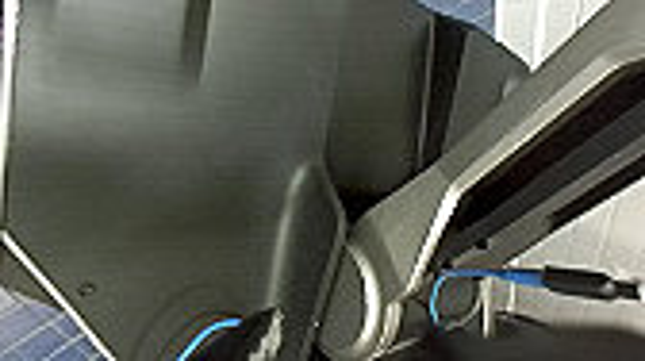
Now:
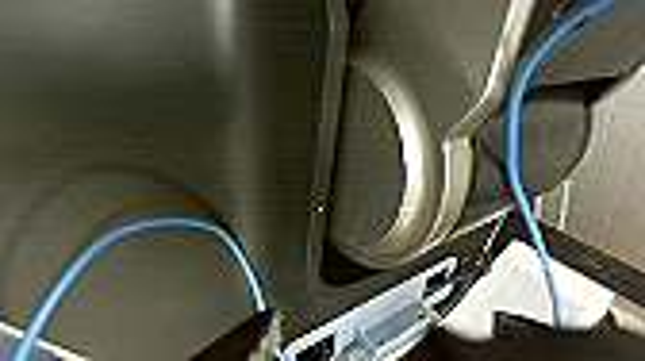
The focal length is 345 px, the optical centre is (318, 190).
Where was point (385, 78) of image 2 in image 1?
[362, 260]
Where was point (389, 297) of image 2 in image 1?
out of view
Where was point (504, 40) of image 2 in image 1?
[420, 263]
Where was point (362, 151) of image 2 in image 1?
[345, 294]
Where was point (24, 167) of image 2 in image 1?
[171, 282]
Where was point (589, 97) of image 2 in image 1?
[476, 279]
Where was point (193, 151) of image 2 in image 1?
[250, 279]
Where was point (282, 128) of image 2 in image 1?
[301, 272]
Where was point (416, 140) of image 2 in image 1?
[374, 293]
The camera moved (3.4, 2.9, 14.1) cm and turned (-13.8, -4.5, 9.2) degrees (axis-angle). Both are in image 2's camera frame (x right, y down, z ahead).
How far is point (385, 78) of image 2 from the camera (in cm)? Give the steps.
Same point in image 1: (362, 260)
Lens distortion: small
Corrected for the turn = (362, 260) rotated by (13.8, 4.5, -9.2) degrees = (393, 167)
Shift in y = 167 - 78 = 89 px
Pixels from centre = 167 - 190 = -23 px
Depth = (focal length × move down - pixels from centre × move ahead) / shift = (345 × 2.9 - (-23) × 14.1) / 89 = (1000.5 - (-324.3)) / 89 = 1324.8 / 89 = 14.9 cm
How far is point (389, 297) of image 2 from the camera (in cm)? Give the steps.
Same point in image 1: out of view, so can't triangulate
Depth by eye ≈ 31.6 cm
